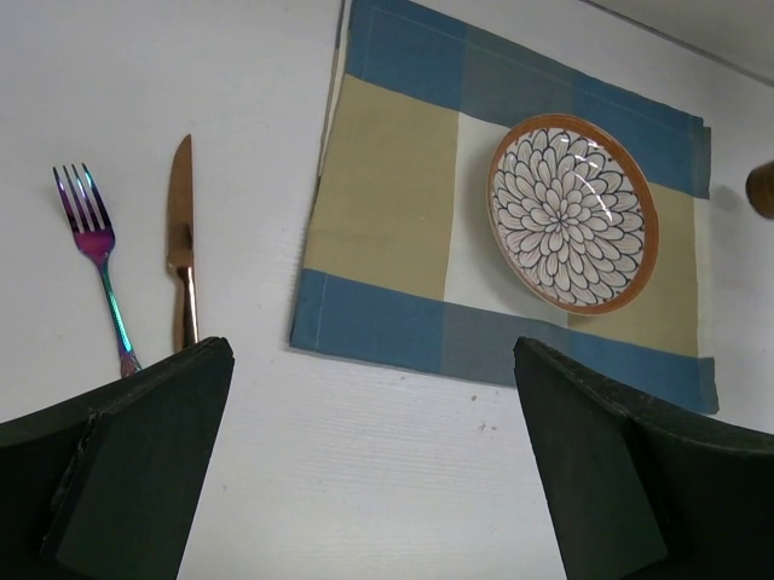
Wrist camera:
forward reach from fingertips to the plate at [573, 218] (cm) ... 29
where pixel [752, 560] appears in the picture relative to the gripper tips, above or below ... below
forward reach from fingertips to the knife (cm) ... 23
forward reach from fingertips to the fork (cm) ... 18
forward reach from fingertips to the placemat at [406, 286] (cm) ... 19
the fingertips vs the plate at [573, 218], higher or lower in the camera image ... lower
